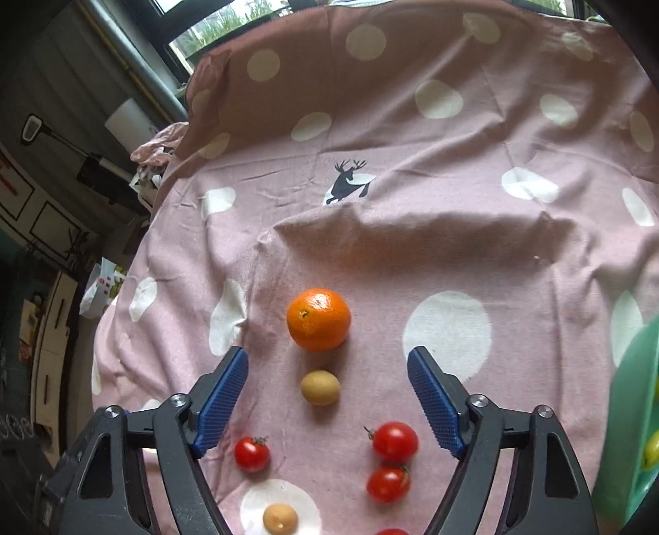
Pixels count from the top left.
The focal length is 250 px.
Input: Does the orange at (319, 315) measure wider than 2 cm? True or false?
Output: True.
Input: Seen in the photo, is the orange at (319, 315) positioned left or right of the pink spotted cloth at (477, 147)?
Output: left
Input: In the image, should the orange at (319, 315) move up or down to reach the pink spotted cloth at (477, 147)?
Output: up
